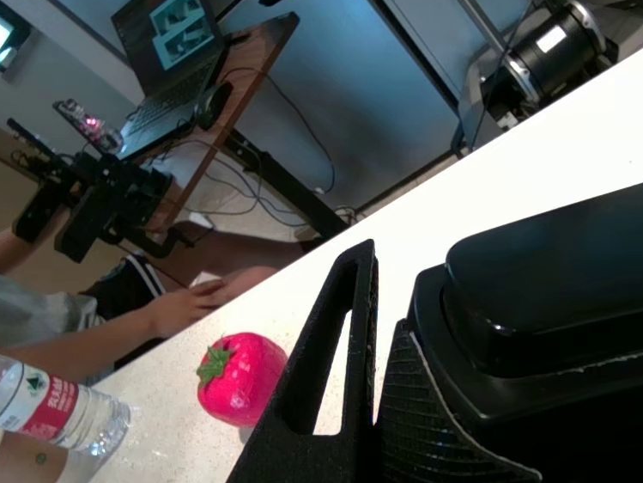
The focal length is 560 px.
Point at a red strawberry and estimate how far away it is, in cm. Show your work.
Pixel: (244, 360)
Edges: (216, 418), (257, 335)
Apparent size = √((257 − 216)² + (418 − 335)²) = 93 px
Physical size ≈ 7.1 cm
Depth = focal length × physical size ÷ apparent size = 560 × 7.1 ÷ 93 = 42.8 cm
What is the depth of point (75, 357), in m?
0.903
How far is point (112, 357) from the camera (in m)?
0.952
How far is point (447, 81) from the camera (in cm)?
172.2
